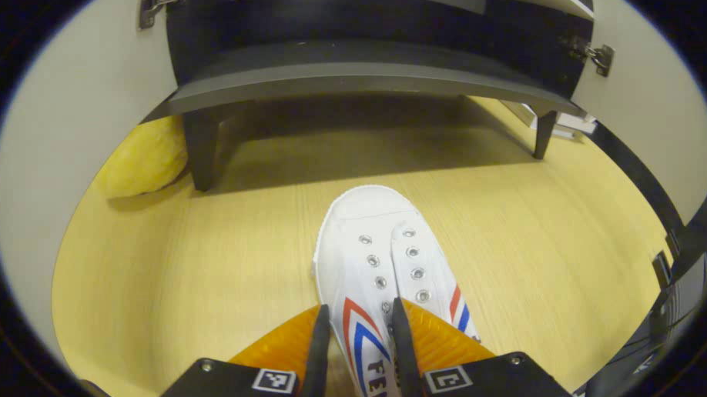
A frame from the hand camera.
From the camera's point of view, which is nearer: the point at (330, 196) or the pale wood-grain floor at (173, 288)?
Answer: the pale wood-grain floor at (173, 288)
